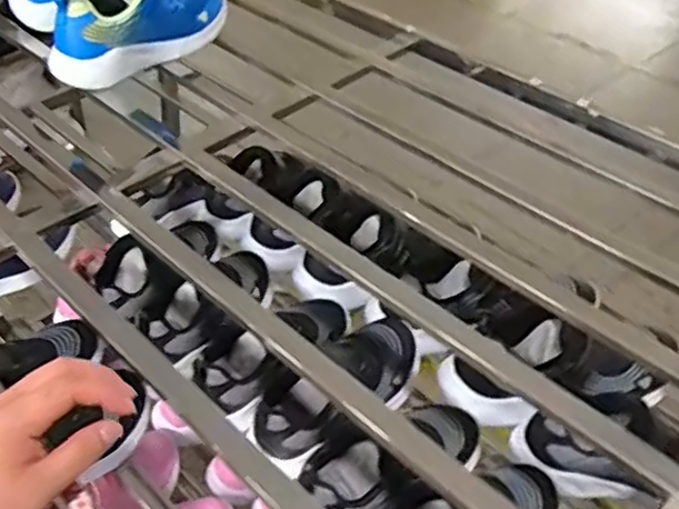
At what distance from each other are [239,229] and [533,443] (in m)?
0.404

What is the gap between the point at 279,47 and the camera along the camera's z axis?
0.886 meters

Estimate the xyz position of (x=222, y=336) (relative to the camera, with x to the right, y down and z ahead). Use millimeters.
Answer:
(-116, 81, 721)

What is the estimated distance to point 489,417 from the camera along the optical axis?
2.362ft

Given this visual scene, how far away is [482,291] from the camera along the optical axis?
2.476 feet

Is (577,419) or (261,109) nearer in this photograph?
(577,419)

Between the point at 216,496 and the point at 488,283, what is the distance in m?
0.409

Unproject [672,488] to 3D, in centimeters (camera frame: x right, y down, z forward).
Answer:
(20.1, 14.2, 48.3)

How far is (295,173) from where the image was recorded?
866 mm

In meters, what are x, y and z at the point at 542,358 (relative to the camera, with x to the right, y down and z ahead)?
(0.188, 0.097, 0.724)

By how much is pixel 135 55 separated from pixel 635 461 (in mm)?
588

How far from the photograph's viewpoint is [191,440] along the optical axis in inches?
35.89

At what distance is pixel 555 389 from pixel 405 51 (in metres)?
0.492

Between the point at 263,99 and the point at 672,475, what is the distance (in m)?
0.595

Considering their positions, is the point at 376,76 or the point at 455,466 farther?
the point at 376,76

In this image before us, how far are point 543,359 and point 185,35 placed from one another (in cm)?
49.8

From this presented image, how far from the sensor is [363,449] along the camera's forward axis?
0.637 metres

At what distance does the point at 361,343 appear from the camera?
2.387 feet

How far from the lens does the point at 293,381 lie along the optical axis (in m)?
0.691

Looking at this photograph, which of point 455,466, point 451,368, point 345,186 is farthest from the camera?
point 345,186

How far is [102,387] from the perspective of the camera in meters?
0.408

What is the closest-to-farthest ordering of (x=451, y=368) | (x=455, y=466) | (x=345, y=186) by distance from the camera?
(x=455, y=466) → (x=451, y=368) → (x=345, y=186)

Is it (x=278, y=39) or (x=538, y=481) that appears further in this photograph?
(x=278, y=39)
